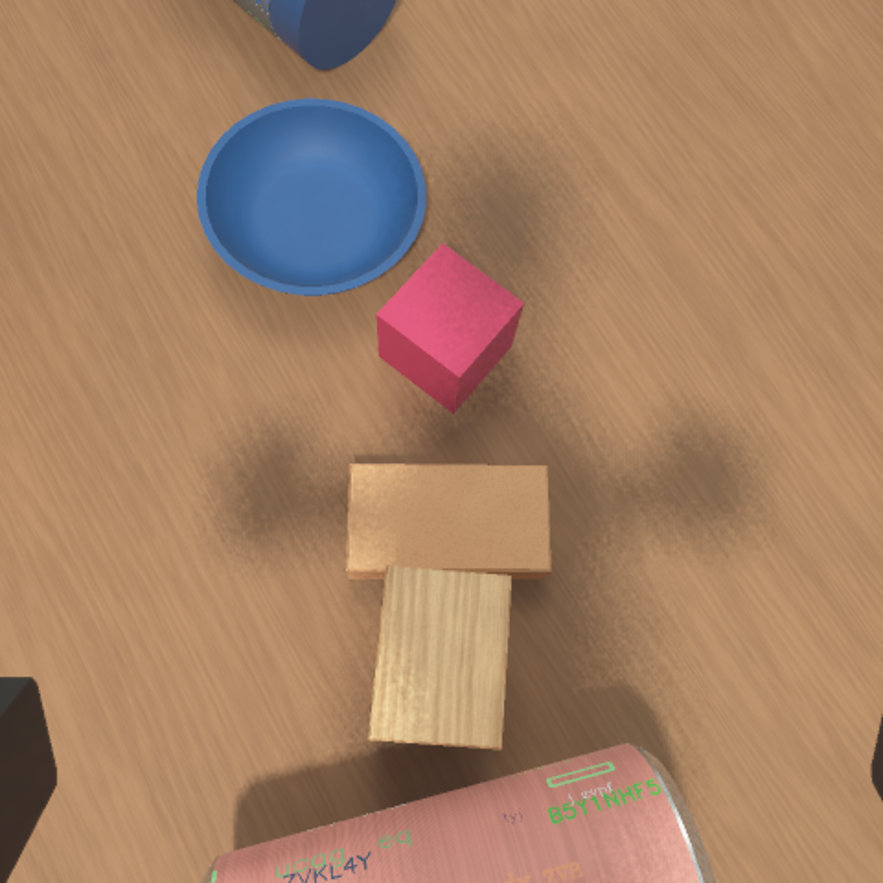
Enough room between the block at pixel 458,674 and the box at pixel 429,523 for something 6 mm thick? nope
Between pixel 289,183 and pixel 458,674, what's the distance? ~193 mm
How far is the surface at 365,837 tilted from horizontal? ~62°
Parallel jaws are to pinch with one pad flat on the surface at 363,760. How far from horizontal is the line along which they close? ~90°
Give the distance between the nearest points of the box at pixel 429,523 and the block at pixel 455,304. ~23 mm
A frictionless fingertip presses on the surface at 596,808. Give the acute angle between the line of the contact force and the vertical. ~42°
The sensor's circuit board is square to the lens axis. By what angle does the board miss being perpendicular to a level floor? ~72°
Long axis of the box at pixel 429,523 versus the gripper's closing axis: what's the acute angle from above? ~0°
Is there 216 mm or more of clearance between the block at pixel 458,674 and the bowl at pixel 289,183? nope
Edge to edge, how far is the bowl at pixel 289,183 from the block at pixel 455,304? ~12 mm
